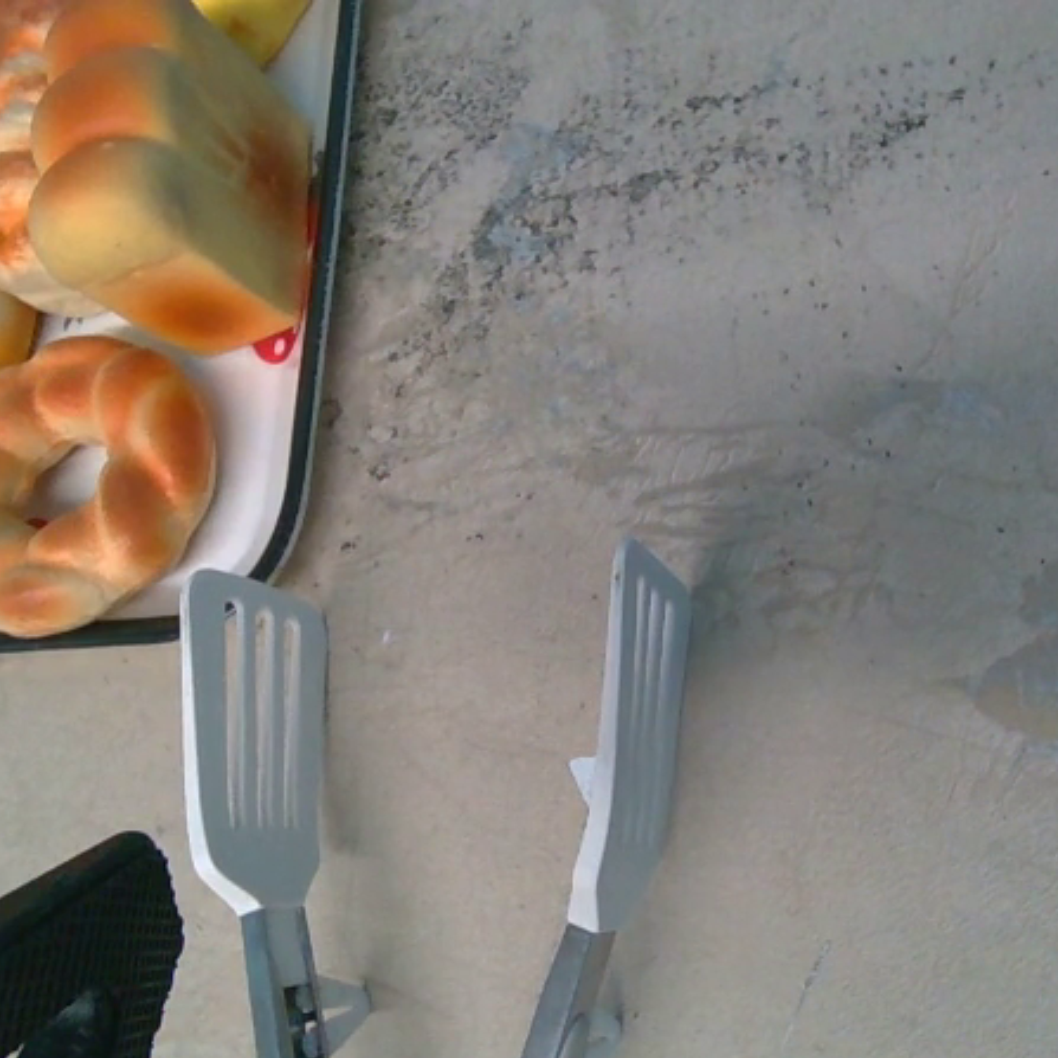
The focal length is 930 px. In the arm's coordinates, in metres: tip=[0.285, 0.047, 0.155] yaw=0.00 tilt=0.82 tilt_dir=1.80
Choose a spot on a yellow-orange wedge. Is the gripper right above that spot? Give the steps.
Yellow-orange wedge: at (169, 200)
Going straight down, the gripper lands at: (767, 866)
Offset right in the picture ≈ -0.151 m
Offset up in the picture ≈ 0.181 m
Picture right, in the arm's axes = (cos(yaw), sin(yaw)) = (cos(0.00), sin(0.00)) = (1.000, 0.000)
Picture up, in the arm's axes = (-sin(yaw), cos(yaw)) = (0.000, 1.000)
Move = offset right × picture right + offset up × picture up = -0.151 × (1.000, 0.000) + 0.181 × (0.000, 1.000) = (-0.151, 0.181) m
Goal = tip + move = (0.285, 0.047) + (-0.151, 0.181) = (0.134, 0.228) m
Distance to move = √((-0.151)² + 0.181²) = 0.236 m
Lined up (within 0.02 m)? 0.236 ≥ 0.02, so no
